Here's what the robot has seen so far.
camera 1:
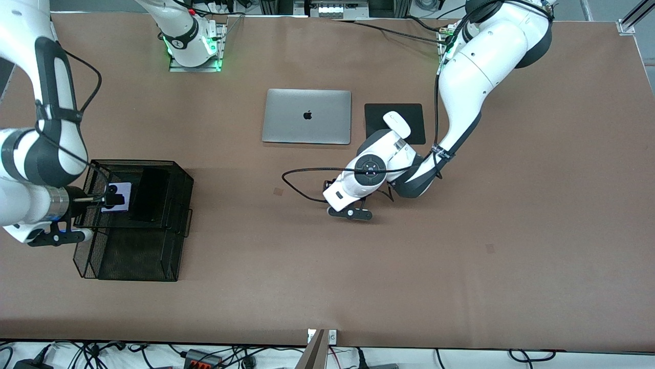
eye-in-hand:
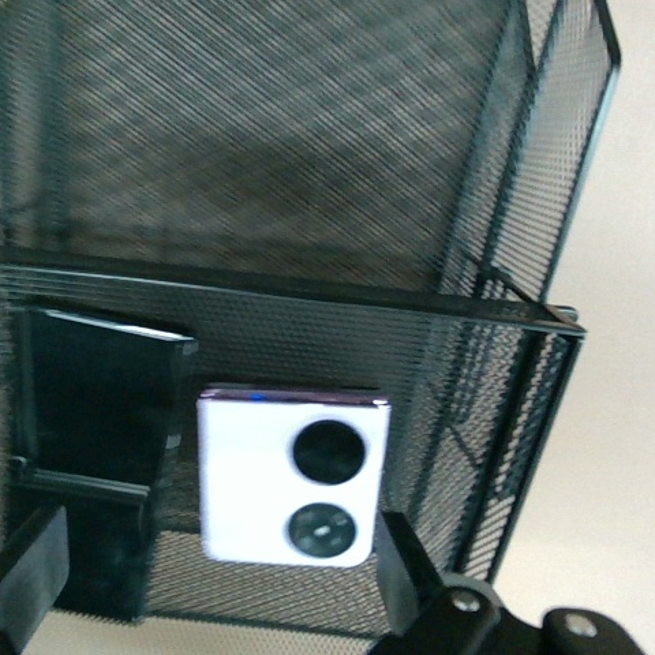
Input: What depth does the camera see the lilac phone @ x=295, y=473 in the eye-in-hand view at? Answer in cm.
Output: 22.1
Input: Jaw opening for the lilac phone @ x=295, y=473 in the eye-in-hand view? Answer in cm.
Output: 7.6
